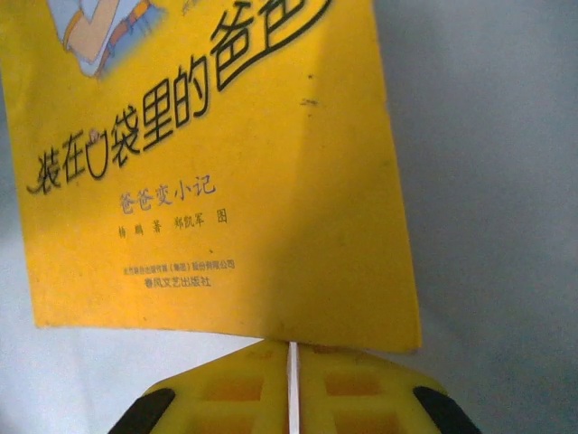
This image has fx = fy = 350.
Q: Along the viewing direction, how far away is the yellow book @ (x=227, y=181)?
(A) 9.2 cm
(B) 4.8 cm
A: (A)
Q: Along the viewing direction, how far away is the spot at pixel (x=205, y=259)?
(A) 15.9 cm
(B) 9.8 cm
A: (B)
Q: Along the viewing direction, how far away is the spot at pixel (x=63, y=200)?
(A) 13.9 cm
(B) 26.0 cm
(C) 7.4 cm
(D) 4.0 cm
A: (A)
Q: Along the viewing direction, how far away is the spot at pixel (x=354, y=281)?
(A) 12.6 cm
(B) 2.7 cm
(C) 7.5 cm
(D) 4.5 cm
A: (C)
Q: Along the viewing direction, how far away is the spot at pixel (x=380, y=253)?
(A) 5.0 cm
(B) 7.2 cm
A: (B)
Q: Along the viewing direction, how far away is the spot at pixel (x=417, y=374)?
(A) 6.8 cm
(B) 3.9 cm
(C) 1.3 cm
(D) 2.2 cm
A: (A)
